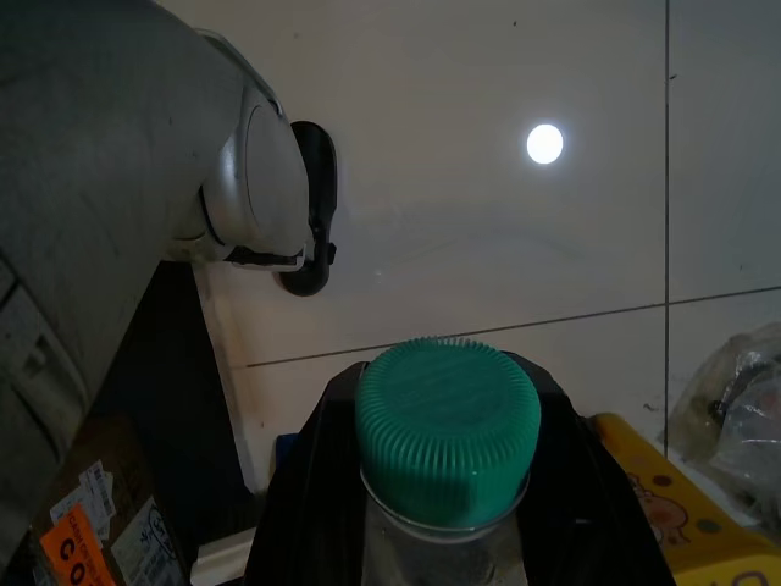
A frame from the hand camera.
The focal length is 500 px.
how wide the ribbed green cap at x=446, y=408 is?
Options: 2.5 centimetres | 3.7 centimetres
2.5 centimetres
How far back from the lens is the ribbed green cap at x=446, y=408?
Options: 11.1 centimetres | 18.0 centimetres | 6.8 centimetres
6.8 centimetres
